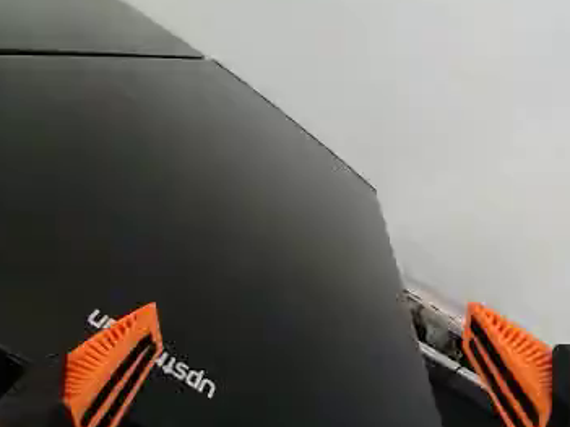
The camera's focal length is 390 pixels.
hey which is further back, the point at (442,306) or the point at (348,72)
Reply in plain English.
Between the point at (442,306) and the point at (348,72), the one lying at greater depth is the point at (442,306).
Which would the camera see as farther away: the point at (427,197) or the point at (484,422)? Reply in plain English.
Comparing the point at (484,422) and the point at (427,197), the more distant object is the point at (427,197).
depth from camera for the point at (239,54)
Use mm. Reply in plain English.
In this image, the depth of the point at (239,54) is roughly 834 millimetres.
